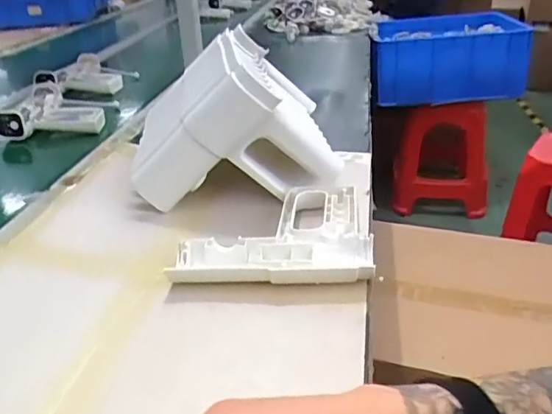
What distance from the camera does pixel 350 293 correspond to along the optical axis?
53.4cm

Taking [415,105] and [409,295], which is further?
[415,105]

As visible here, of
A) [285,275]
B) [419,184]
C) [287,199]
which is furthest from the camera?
[419,184]

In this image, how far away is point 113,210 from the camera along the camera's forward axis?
72.3 cm

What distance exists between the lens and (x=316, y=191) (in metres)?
0.69

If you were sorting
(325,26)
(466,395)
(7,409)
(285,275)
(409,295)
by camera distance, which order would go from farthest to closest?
(325,26)
(409,295)
(285,275)
(7,409)
(466,395)

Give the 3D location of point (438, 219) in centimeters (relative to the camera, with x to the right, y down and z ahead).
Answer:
(73.1, 5.8, 240.2)

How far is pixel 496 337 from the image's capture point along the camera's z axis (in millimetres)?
1003

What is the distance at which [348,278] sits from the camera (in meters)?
0.53

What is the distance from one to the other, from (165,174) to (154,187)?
23 millimetres

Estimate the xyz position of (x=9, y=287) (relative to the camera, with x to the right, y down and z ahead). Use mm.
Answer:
(-275, 83, 551)

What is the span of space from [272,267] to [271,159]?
207mm

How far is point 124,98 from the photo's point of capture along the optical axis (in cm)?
134.5

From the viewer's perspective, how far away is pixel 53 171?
3.393ft

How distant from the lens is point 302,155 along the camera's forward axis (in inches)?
26.69

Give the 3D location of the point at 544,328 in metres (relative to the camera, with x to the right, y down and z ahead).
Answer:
(0.489, 0.221, 0.972)

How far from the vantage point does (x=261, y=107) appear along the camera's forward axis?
630 millimetres

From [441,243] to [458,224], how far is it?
1317mm

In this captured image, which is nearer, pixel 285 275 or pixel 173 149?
pixel 285 275

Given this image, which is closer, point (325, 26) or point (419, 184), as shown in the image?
point (325, 26)

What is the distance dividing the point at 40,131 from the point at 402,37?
162.7cm

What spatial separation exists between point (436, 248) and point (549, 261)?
24.5 centimetres

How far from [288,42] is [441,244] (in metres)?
1.03
